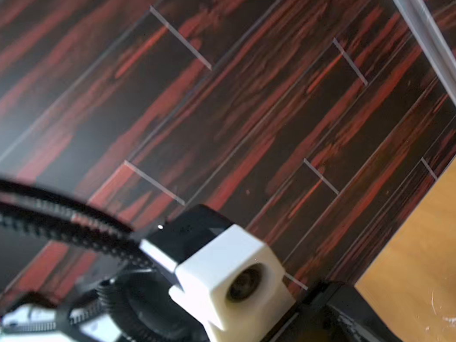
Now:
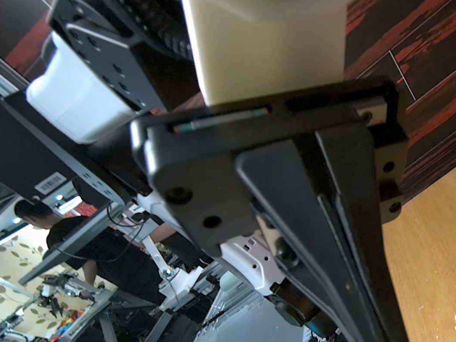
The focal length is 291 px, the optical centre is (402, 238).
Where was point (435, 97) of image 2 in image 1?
[355, 186]
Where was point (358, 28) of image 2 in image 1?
[271, 150]
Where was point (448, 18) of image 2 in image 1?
[349, 123]
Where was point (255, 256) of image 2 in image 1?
out of view
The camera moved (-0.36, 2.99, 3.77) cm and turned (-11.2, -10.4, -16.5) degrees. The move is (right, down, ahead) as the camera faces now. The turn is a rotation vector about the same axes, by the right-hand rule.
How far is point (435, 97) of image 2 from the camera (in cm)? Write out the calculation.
Match in image 1: (355, 186)
Lens distortion: small, but non-square pixels can throw off triangulation
Depth by eye ≈ 67.8 cm
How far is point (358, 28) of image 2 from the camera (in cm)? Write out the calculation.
Match in image 1: (271, 150)
Lens distortion: small, but non-square pixels can throw off triangulation
Depth by eye ≈ 58.3 cm
